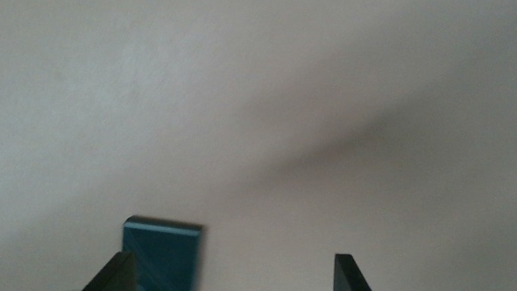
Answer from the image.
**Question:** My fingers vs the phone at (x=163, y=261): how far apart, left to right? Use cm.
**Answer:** 8.1 cm left.

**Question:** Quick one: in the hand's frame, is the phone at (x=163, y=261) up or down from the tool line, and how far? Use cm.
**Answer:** 7.7 cm down.

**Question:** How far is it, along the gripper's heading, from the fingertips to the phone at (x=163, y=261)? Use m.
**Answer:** 0.155 m.

